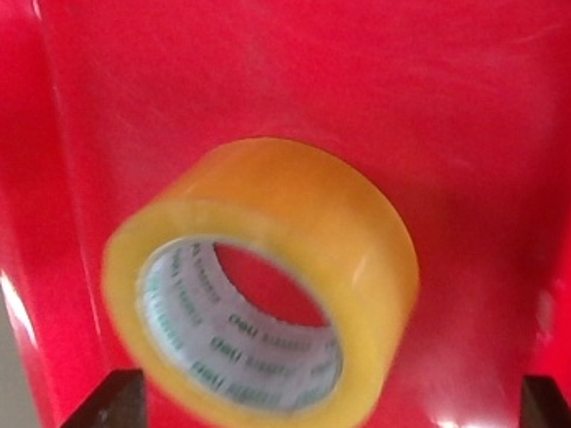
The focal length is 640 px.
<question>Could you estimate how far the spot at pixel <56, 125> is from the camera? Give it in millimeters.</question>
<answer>about 290mm</answer>
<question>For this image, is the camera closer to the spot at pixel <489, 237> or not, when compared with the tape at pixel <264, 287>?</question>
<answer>yep</answer>
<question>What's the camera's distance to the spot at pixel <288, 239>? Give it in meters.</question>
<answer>about 0.211m</answer>
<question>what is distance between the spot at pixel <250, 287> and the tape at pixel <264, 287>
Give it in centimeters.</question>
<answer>about 0.7cm</answer>
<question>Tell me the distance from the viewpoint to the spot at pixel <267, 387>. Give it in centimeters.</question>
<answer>about 27.0cm</answer>
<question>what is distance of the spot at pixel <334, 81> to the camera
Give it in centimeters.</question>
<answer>about 22.4cm</answer>
